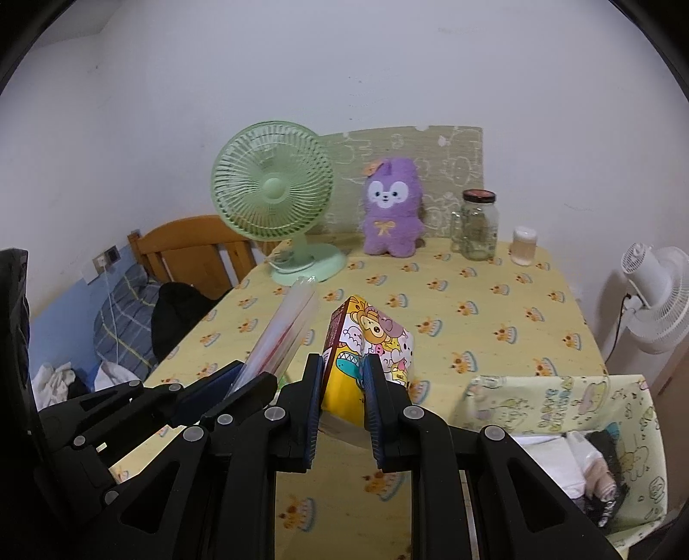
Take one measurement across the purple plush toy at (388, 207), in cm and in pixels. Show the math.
Actual size ≈ 12.0 cm
Endpoints: (364, 207), (419, 207)
Apparent size = 419 - 364 = 55 px
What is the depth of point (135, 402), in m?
0.092
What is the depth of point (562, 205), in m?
0.455
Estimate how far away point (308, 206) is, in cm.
44.1
